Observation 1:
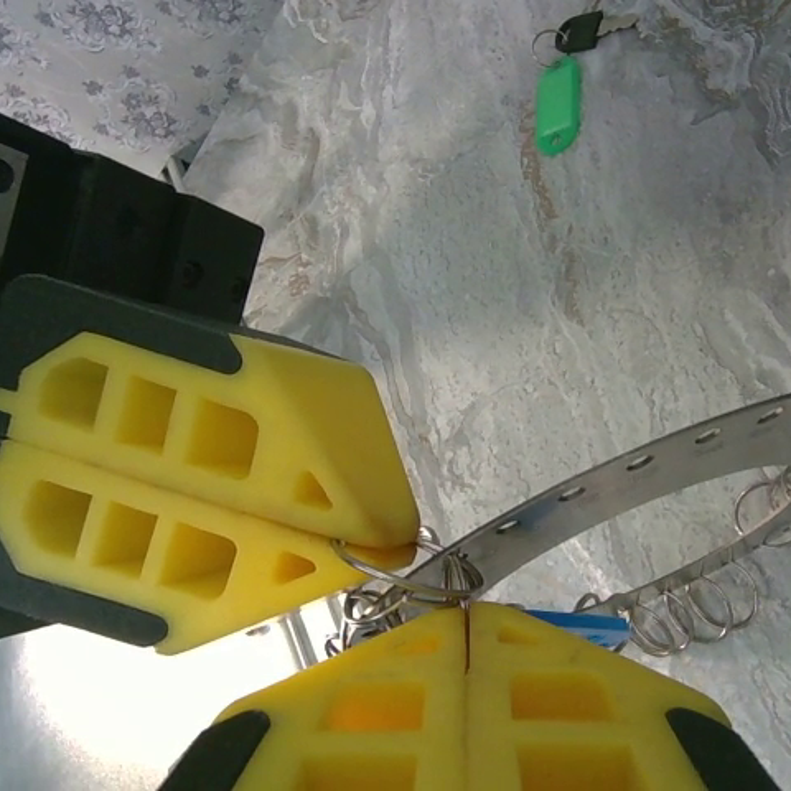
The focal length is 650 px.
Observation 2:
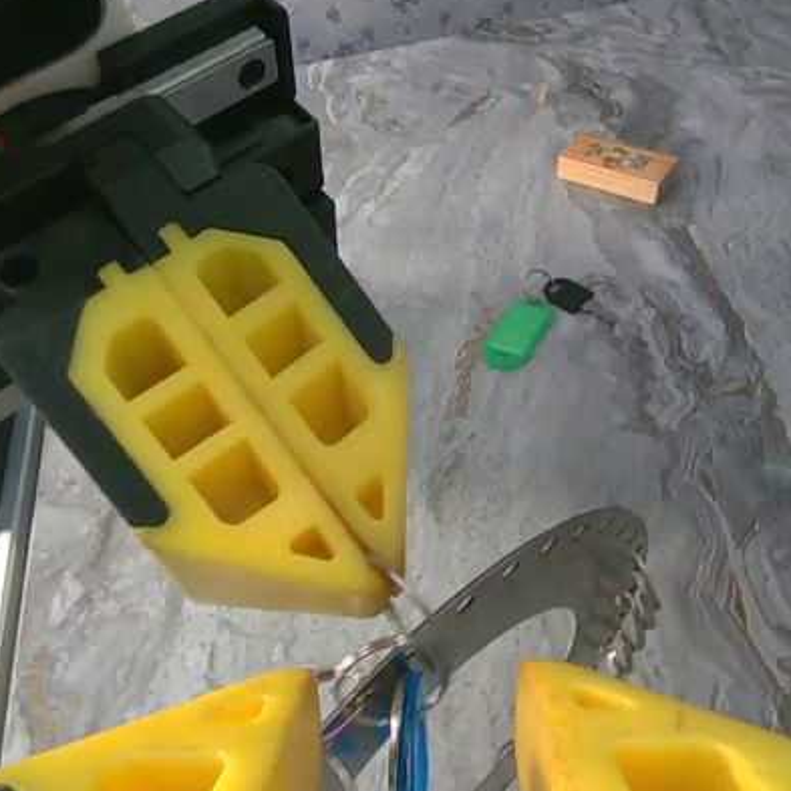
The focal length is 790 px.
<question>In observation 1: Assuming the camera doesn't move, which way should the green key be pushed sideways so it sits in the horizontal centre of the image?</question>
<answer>left</answer>
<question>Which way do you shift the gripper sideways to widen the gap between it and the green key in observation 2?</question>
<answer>left</answer>
